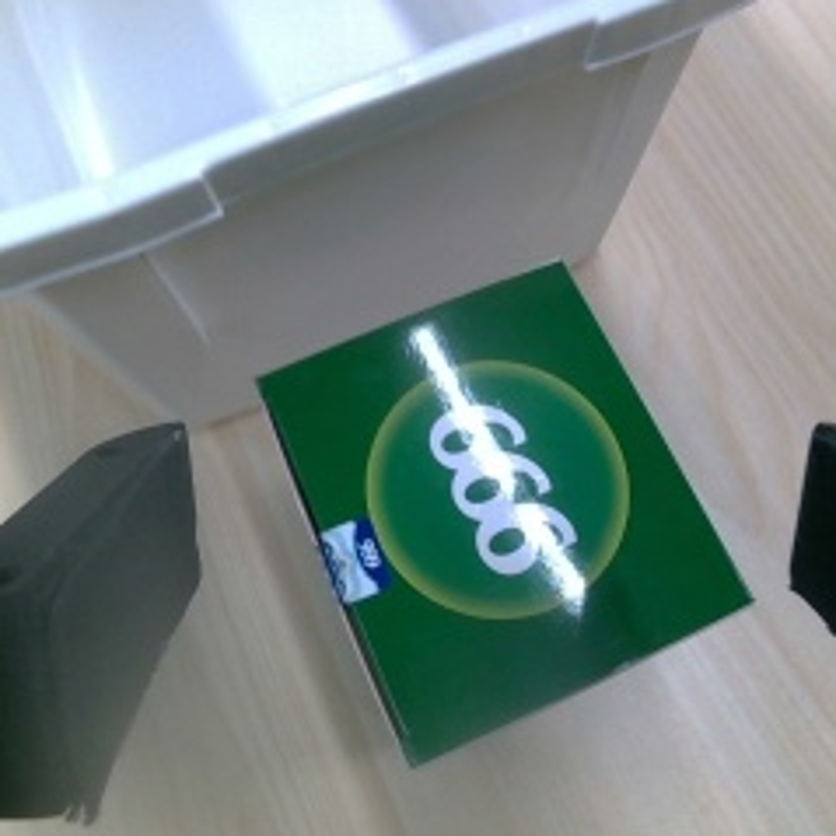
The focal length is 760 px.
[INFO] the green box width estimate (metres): 0.072
